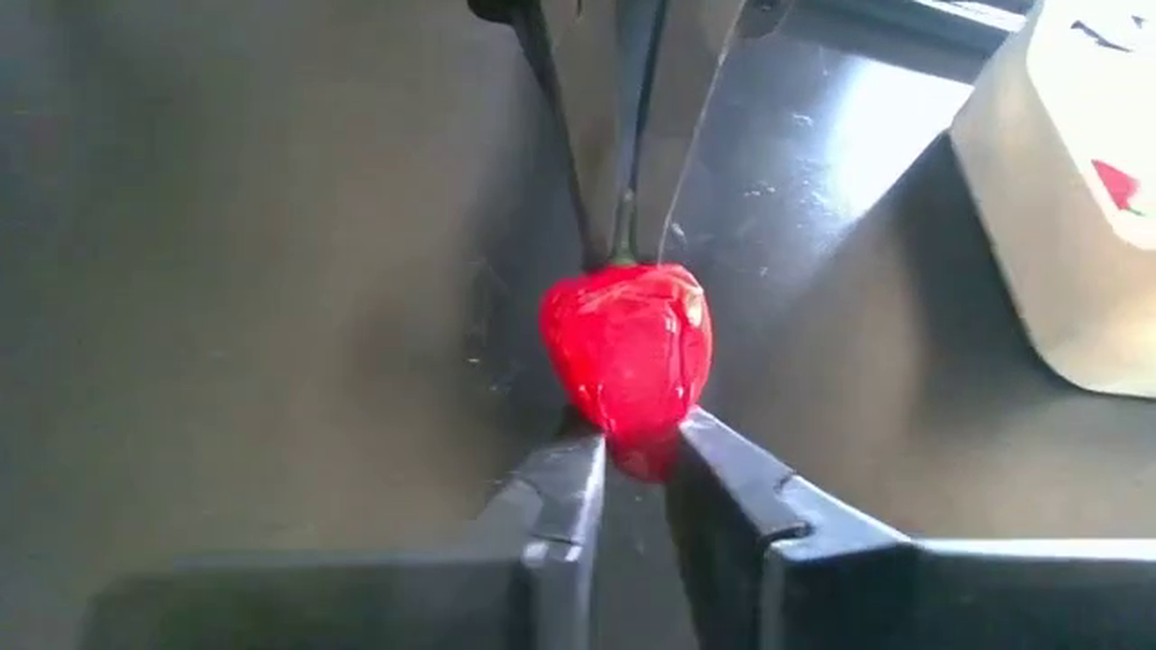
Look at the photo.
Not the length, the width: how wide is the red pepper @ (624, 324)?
2.5cm

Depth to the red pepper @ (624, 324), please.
9.6cm

